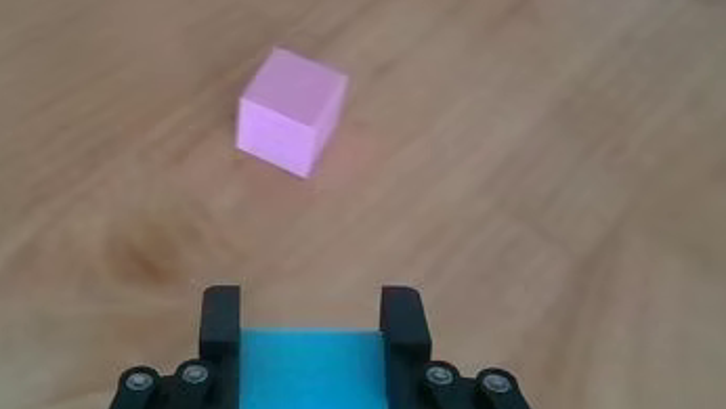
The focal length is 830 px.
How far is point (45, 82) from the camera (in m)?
0.337
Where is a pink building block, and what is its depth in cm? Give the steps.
Position in the image: (290, 103)
Edges: (266, 161), (311, 61)
Apparent span = sqrt((311 - 266)**2 + (161 - 61)**2) = 110 px
Actual span ~ 4.1 cm
Distance = focal length * actual span / apparent span = 830 * 4.1 / 110 = 30.9 cm
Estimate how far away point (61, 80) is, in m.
0.339
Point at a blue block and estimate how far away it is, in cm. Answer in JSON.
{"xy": [313, 384], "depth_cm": 15.4}
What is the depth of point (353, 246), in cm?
29.9
